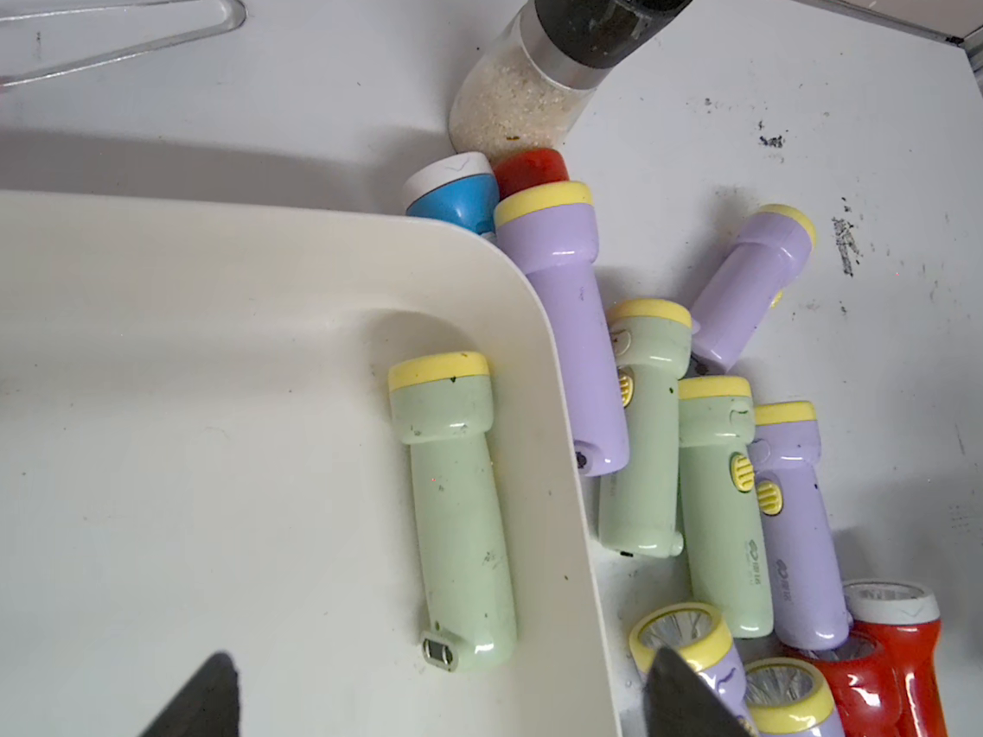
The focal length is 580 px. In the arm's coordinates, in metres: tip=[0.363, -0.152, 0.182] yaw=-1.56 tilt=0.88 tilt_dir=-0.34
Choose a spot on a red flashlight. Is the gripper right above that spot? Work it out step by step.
Red flashlight: pixel (895, 608)
Spot straight below the gripper: (289, 607)
Gap right in the image ≈ 0.311 m
Gap up in the image ≈ -0.006 m
Image right, in the arm's axes = (cos(yaw), sin(yaw)) = (cos(-1.56), sin(-1.56)) = (0.011, -1.000)
Image up, in the arm's axes = (-sin(yaw), cos(yaw)) = (1.000, 0.011)
Move = gap right × image right + gap up × image up = 0.311 × (0.011, -1.000) + (-0.006) × (1.000, 0.011) = (-0.003, -0.311) m
Target = tip + move = (0.363, -0.152) + (-0.003, -0.311) = (0.360, -0.463) m
Distance to move = √((-0.003)² + (-0.311)²) = 0.311 m
Lined up (within 0.02 m)? 0.311 ≥ 0.02, so no
